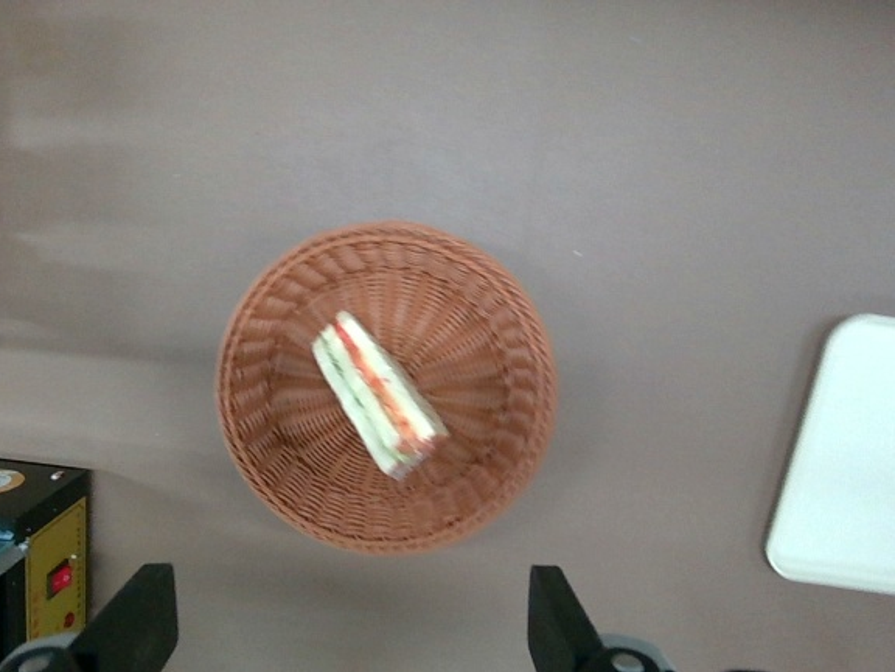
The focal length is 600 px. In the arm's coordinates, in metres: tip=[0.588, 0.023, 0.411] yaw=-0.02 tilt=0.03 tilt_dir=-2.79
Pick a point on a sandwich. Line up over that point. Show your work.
Sandwich: pixel (378, 397)
Where the gripper would land: (395, 376)
Offset right in the image ≈ -0.014 m
Offset up in the image ≈ -0.016 m
Image right, in the arm's axes = (cos(yaw), sin(yaw)) = (cos(-0.02), sin(-0.02)) = (1.000, -0.020)
Image up, in the arm's axes = (-sin(yaw), cos(yaw)) = (0.020, 1.000)
Move = offset right × image right + offset up × image up = -0.014 × (1.000, -0.020) + (-0.016) × (0.020, 1.000) = (-0.014, -0.016) m
New position = tip + move = (0.588, 0.023) + (-0.014, -0.016) = (0.574, 0.007) m
Length of the move = √((-0.014)² + (-0.016)²) = 0.021 m
Lined up to begin with (within 0.02 m)? 0.021 ≥ 0.02, so no
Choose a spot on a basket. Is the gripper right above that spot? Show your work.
Basket: pixel (275, 469)
Where the gripper would land: (395, 376)
Offset right in the image ≈ -0.114 m
Offset up in the image ≈ -0.096 m
Image right, in the arm's axes = (cos(yaw), sin(yaw)) = (cos(-0.02), sin(-0.02)) = (1.000, -0.020)
Image up, in the arm's axes = (-sin(yaw), cos(yaw)) = (0.020, 1.000)
Move = offset right × image right + offset up × image up = -0.114 × (1.000, -0.020) + (-0.096) × (0.020, 1.000) = (-0.116, -0.094) m
New position = tip + move = (0.588, 0.023) + (-0.116, -0.094) = (0.472, -0.071) m
Length of the move = √((-0.116)² + (-0.094)²) = 0.149 m
Lined up (within 0.02 m)? 0.149 ≥ 0.02, so no
